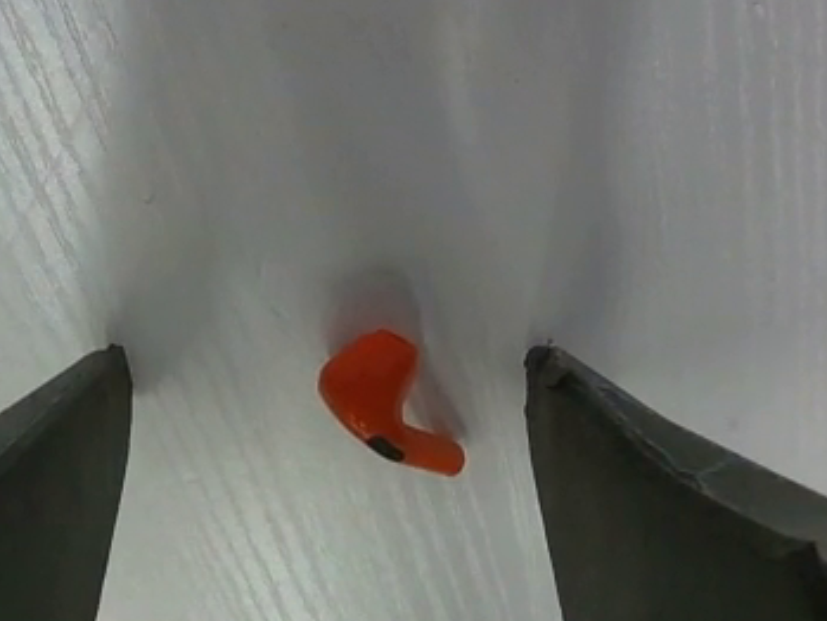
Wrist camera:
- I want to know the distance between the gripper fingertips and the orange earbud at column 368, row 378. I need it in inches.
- 0.3 inches.
